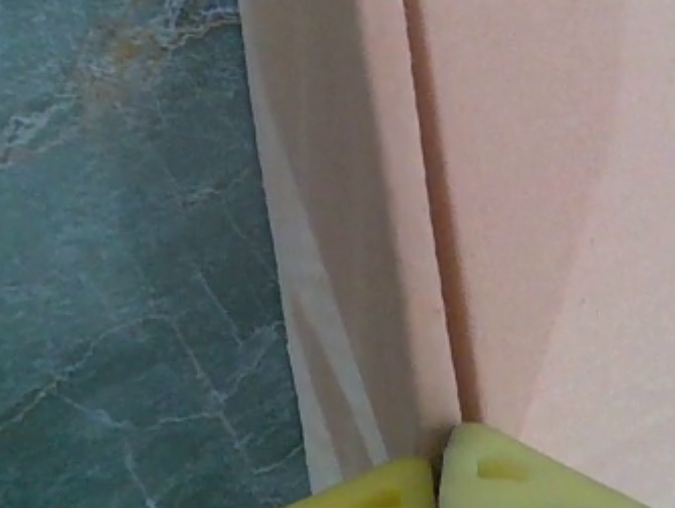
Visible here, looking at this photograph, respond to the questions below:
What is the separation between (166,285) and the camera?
0.117 m

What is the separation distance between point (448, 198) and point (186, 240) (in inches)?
1.75

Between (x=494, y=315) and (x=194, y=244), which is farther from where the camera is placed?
(x=194, y=244)

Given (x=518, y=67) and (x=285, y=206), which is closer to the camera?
(x=518, y=67)

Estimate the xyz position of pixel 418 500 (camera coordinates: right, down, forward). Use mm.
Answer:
(8, 23, 76)

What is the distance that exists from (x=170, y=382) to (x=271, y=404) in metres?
0.017

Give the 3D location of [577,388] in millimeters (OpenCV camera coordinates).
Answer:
(31, 17, 100)

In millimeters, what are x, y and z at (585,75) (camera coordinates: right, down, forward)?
(32, -23, 98)

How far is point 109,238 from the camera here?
11.2 cm

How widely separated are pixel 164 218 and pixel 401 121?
43 mm

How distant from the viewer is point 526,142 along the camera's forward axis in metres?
0.094

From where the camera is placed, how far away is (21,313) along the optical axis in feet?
0.347

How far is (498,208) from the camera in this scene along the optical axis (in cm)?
9.3

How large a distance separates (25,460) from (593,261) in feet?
0.252

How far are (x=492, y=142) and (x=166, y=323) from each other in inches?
2.13

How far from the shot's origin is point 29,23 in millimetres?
104

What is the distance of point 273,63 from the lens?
4.31 inches

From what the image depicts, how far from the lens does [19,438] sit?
0.350 feet

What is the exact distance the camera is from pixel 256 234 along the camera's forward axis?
4.90 inches

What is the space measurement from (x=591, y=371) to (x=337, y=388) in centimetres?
3.5

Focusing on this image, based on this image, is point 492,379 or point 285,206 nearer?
point 492,379
